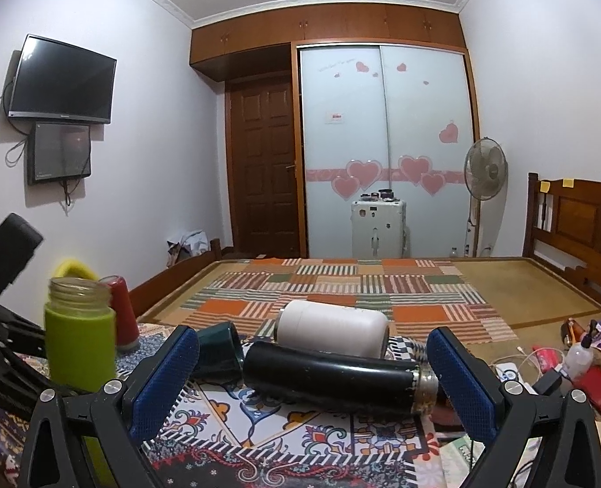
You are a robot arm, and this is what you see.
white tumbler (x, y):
333,328
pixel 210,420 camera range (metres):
0.240
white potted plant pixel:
White potted plant not visible
